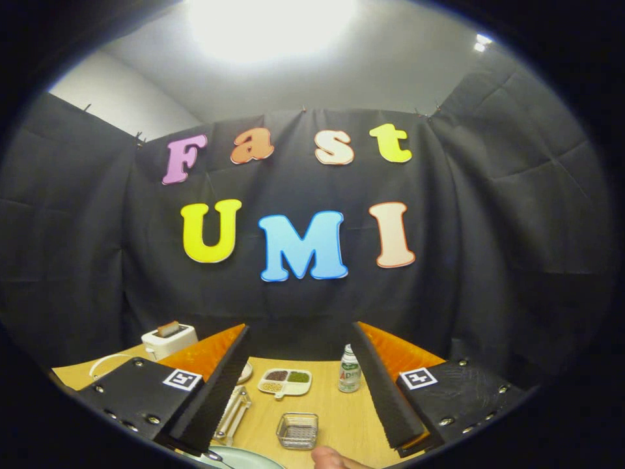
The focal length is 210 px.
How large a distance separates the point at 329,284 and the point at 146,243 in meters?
0.87

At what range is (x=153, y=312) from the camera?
0.76 metres

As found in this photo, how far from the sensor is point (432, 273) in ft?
2.45

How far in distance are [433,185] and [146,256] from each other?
1362 millimetres

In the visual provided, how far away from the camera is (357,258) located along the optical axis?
77.8cm

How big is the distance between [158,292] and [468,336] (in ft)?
4.43

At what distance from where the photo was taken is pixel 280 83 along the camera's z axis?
1.17 meters

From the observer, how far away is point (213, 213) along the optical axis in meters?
0.82

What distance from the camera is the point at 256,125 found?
2.863 ft

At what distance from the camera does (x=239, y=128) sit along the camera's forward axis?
873 millimetres

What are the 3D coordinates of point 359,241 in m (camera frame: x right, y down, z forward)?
(0.175, 0.031, 0.786)

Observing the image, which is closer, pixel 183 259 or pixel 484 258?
pixel 484 258

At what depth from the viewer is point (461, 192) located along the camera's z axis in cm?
73.3

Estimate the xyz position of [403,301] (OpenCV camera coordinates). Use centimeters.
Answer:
(35.6, 29.3, 74.0)

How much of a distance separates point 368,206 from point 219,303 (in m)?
0.75

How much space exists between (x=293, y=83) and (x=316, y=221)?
46.91 inches

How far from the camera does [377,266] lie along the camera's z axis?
30.34 inches

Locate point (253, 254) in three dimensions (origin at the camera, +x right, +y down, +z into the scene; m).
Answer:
(-0.225, 0.086, 0.791)

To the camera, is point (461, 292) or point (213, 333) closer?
point (461, 292)

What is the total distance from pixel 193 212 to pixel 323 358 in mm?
895

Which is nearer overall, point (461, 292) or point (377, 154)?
point (461, 292)

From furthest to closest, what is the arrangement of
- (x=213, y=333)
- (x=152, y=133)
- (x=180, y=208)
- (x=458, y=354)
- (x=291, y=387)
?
1. (x=152, y=133)
2. (x=180, y=208)
3. (x=213, y=333)
4. (x=458, y=354)
5. (x=291, y=387)

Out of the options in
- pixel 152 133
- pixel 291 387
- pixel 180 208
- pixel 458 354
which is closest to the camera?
pixel 291 387
